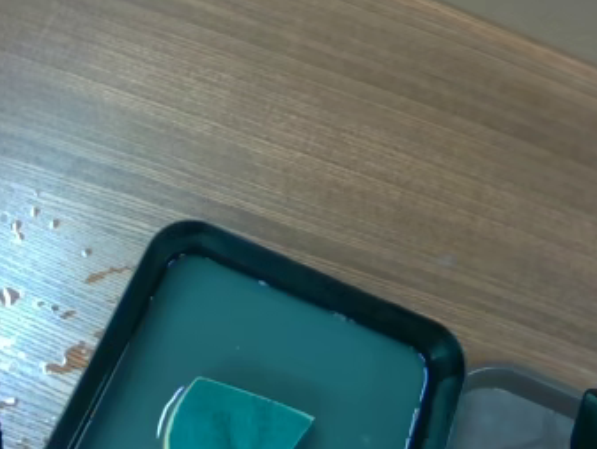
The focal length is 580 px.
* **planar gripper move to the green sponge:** 2.6 cm left, then 15.2 cm down
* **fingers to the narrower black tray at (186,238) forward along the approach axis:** 23.2 cm
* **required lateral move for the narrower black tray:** left
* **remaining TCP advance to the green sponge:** 14.3 cm
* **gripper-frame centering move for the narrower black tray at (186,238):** 5.9 cm left, then 8.9 cm down
